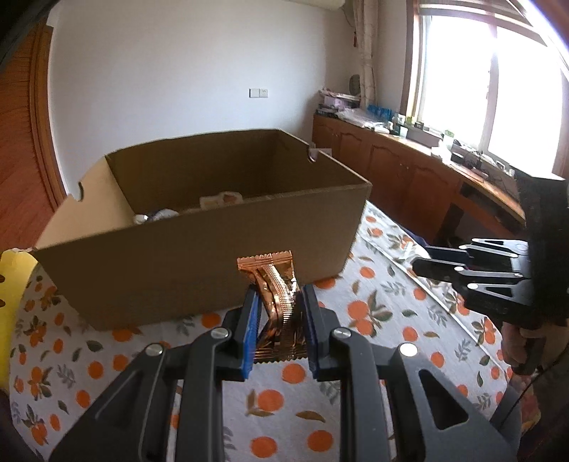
the spot at 186,133 z distance from camera (centimeters): 159.9
distance from camera to the spot at 385,302 (centimeters): 22.8
lens-to-spot at 414,197 distance (centimeters): 121.7
distance the spot at 107,328 to the spot at 414,197 (centimeters): 152.1
the spot at 326,296 depth estimate (centimeters): 23.4
estimated depth of the spot at 290,243 (centimeters): 18.5
